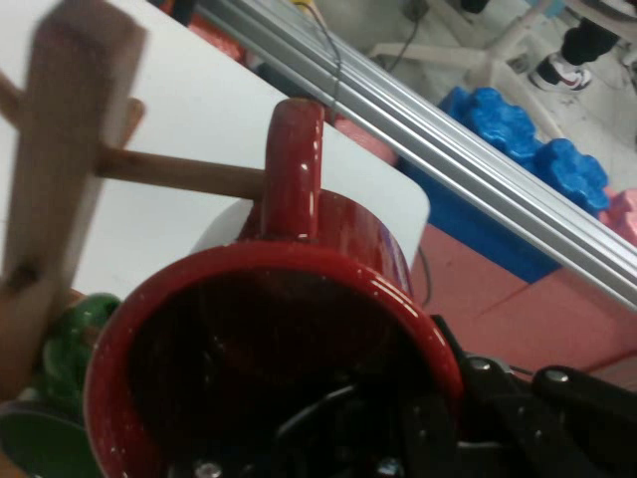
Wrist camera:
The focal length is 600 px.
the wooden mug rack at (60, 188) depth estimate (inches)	7.5
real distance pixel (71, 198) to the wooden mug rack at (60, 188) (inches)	0.2
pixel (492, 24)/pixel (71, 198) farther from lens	pixel (492, 24)
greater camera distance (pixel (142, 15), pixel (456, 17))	pixel (456, 17)
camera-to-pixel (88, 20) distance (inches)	6.0
